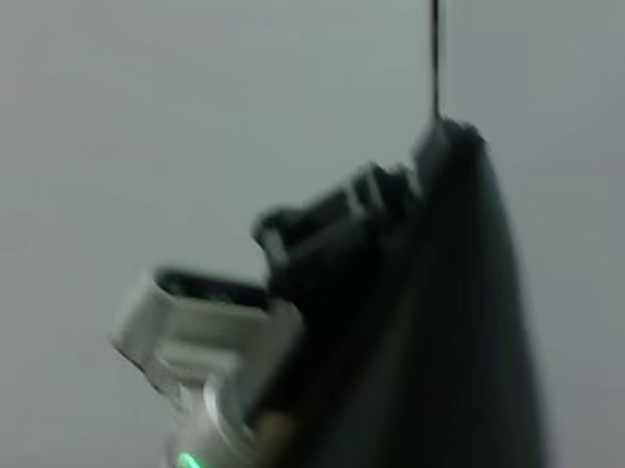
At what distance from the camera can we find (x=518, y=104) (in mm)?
808

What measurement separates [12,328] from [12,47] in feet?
0.516

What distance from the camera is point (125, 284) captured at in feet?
2.595

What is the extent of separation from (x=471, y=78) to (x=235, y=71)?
134 mm

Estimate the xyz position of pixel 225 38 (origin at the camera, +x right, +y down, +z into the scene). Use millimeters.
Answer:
(-49, -111, 813)

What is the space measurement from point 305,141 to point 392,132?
50 millimetres

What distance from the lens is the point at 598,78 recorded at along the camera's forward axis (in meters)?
0.812

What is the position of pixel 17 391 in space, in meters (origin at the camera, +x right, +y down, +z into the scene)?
(-0.160, 0.086, 0.781)

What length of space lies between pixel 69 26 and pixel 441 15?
0.210 m

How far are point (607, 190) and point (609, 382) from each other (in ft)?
0.360

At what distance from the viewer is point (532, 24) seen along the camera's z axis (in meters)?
0.815

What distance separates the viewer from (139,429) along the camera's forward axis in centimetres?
77.9

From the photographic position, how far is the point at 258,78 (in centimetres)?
81.0

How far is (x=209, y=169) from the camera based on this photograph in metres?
0.802

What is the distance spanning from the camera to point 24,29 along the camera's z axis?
2.662 feet

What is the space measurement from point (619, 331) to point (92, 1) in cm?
35.0

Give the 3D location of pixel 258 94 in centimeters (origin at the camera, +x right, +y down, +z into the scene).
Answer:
(-3.0, -7.9, 80.8)

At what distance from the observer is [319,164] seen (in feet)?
2.635
